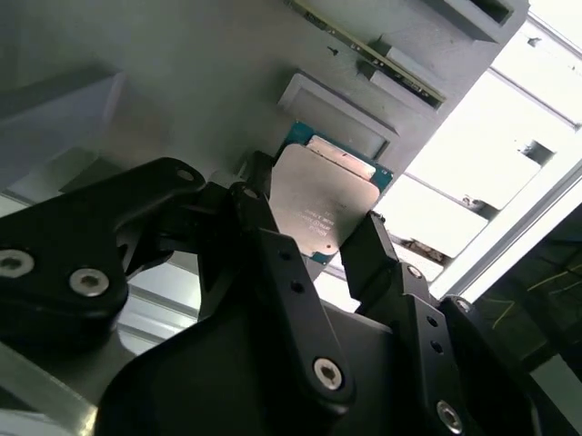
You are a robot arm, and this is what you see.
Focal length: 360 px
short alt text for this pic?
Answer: Black robot gripper holding a computer processor
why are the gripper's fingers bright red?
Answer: They aren't red, the gripper's fingers are black.
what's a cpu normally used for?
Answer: Running a computer's instructions
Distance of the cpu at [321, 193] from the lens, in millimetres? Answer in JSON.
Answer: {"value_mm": 143}
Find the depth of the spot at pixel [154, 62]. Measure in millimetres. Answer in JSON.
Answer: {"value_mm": 163}
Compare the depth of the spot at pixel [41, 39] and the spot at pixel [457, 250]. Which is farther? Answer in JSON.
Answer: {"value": "spot at pixel [457, 250]"}
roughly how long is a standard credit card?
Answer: A standard credit card is about 85.6 mm long.
